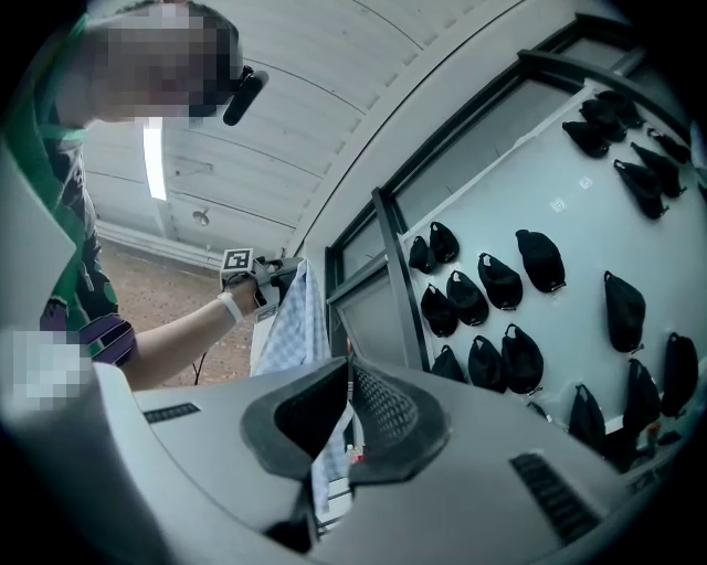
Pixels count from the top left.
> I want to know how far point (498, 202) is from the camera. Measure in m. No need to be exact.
0.61
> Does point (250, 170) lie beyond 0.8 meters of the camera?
Yes.
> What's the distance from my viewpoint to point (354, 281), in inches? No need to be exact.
52
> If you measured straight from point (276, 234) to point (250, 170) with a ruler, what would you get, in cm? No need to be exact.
95
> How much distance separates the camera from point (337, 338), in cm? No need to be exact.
150
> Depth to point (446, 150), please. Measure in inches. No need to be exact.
39
